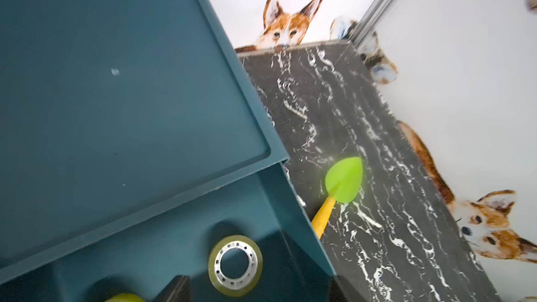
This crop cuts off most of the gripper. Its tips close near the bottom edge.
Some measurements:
Query: Euclidean distance, fingertips → the open drawer at 292,212? I need it in inches.
Result: approximately 3.5 inches
